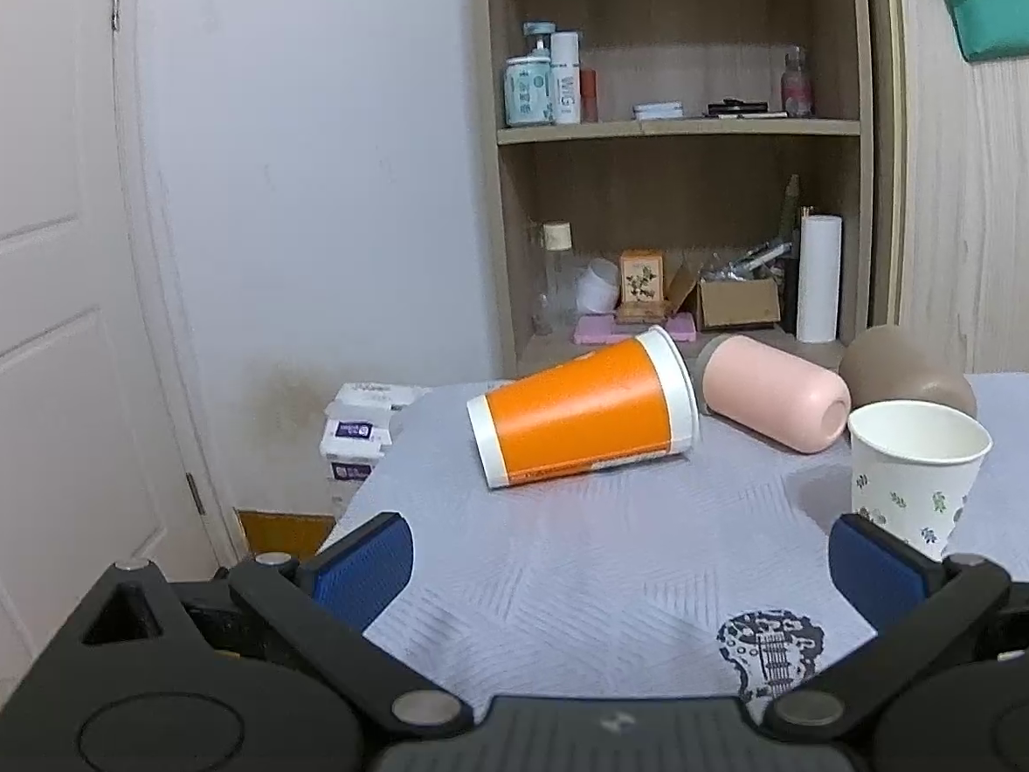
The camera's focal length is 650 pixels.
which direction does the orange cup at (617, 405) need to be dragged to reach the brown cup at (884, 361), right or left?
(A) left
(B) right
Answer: B
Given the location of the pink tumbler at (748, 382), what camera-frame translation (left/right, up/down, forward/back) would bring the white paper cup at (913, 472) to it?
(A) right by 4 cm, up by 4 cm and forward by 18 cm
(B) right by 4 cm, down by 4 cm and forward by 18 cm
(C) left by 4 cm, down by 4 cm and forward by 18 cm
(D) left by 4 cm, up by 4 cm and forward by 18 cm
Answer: D
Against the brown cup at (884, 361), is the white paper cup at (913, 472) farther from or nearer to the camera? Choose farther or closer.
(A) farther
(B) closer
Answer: B
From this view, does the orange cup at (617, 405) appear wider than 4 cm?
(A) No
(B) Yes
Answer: B
